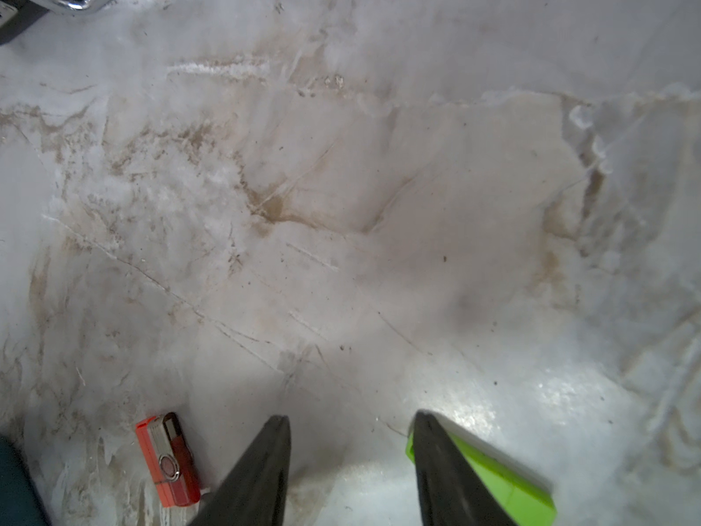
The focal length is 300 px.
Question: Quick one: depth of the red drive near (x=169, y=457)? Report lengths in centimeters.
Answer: ~18.8 cm

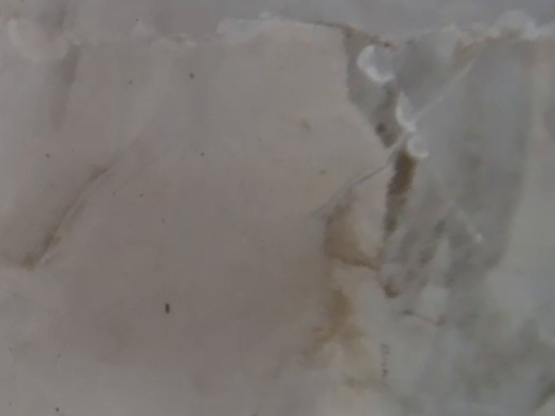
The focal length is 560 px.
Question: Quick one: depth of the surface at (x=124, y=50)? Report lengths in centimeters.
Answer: ~13.6 cm

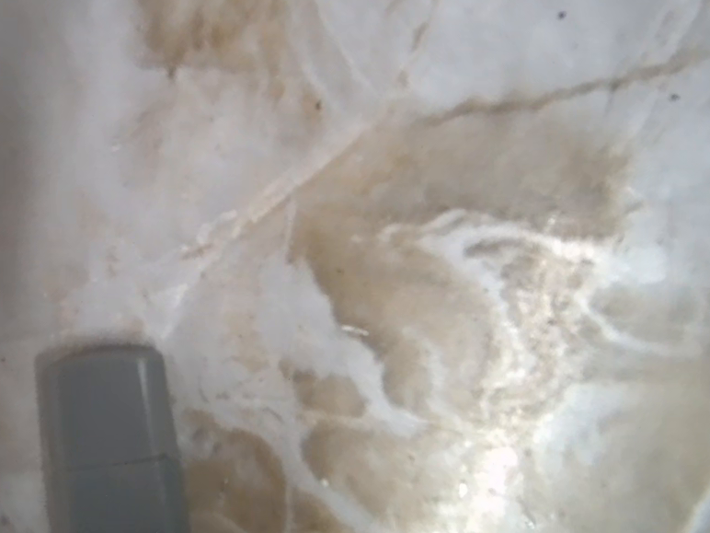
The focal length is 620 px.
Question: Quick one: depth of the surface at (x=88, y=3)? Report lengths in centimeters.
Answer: ~8.2 cm

